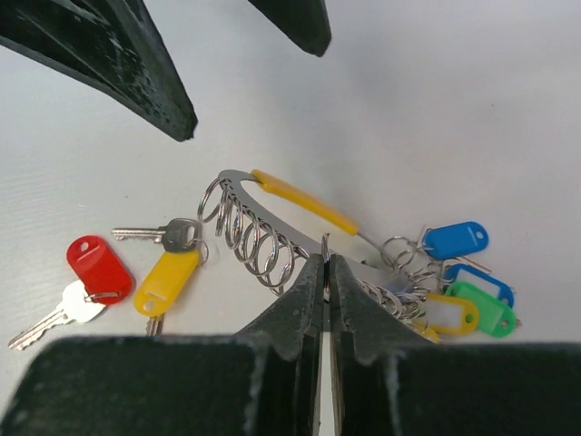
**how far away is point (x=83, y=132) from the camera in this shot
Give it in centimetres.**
Approx. 28.1 cm

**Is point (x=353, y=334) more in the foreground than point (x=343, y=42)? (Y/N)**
Y

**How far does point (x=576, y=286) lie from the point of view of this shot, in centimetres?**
Approx. 24.9 cm

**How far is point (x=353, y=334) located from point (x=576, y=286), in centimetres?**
Approx. 25.2 cm

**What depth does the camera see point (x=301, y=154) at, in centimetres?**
Approx. 28.1 cm

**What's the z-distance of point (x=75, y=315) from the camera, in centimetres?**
Approx. 23.2 cm

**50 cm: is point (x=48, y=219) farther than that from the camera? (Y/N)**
N

